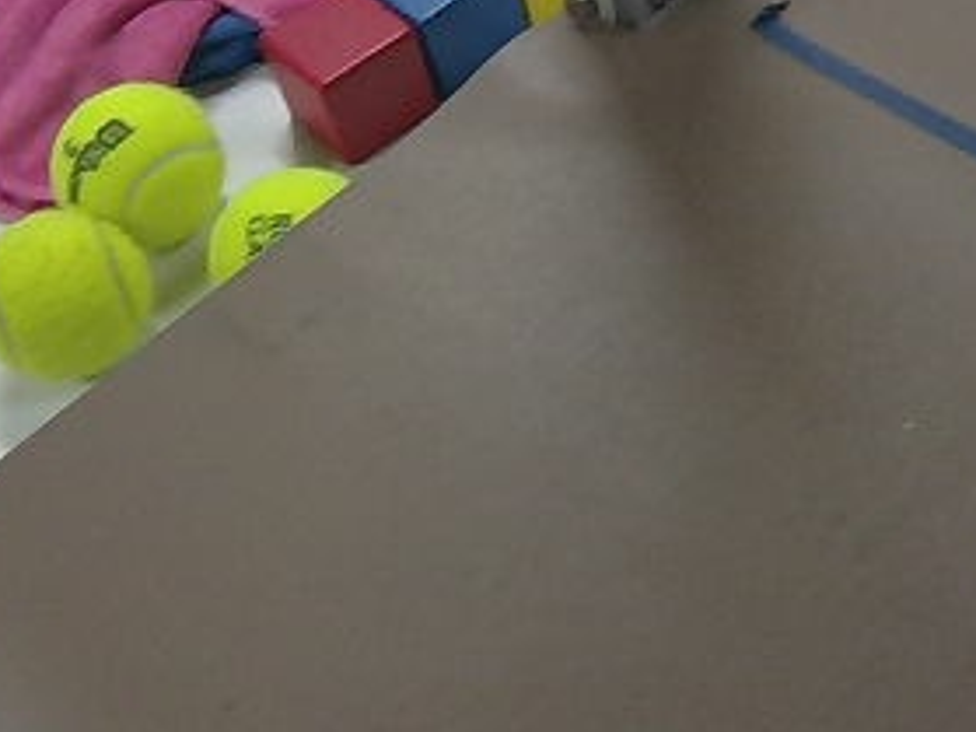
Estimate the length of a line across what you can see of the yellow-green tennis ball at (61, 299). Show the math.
Actual size ≈ 6.2 cm
Edge pixels: (61, 211), (61, 380)
Apparent size = 380 − 211 = 169 px
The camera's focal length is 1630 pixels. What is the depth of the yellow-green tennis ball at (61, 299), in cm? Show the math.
Distance from the camera = focal length × actual size ÷ apparent size = 1630 × 6.2 ÷ 169 = 59.8 cm
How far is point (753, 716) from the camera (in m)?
0.397
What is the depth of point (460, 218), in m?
0.520
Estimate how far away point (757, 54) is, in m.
0.553
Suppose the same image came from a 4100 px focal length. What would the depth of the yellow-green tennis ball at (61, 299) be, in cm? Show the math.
Distance from the camera = focal length × actual size ÷ apparent size = 4100 × 6.2 ÷ 169 = 150.4 cm
